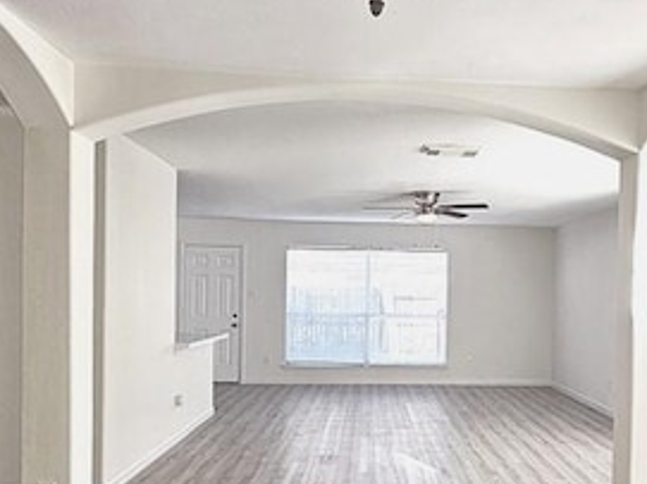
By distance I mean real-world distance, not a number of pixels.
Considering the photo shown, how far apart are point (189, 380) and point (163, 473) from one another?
164 centimetres

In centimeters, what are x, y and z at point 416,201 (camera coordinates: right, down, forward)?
(103, -42, 734)

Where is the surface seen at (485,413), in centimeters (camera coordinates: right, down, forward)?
(192, 202, 762)

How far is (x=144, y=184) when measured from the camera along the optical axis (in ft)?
18.4

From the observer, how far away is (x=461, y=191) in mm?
7008

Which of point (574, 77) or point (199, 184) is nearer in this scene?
point (574, 77)

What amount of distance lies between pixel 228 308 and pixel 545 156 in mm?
6206

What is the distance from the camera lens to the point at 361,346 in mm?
10197

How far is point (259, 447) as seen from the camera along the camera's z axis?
606 cm

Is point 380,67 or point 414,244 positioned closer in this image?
point 380,67

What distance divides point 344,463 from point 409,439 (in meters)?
1.08

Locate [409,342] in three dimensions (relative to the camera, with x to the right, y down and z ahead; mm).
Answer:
(1341, 1546, 10171)

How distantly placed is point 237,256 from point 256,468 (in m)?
5.25

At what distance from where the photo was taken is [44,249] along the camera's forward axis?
3.55 m

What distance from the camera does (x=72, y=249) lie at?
140 inches

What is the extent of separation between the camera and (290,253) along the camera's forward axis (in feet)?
33.7

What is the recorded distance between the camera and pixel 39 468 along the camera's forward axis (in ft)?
11.4

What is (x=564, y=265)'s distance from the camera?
31.2 ft

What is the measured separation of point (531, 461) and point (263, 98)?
3.75 m

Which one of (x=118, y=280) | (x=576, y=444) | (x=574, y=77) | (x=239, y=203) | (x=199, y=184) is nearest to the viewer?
(x=574, y=77)

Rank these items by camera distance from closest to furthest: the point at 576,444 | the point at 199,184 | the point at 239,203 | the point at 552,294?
the point at 576,444 → the point at 199,184 → the point at 239,203 → the point at 552,294

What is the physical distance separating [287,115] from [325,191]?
113 inches

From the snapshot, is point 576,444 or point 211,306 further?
point 211,306
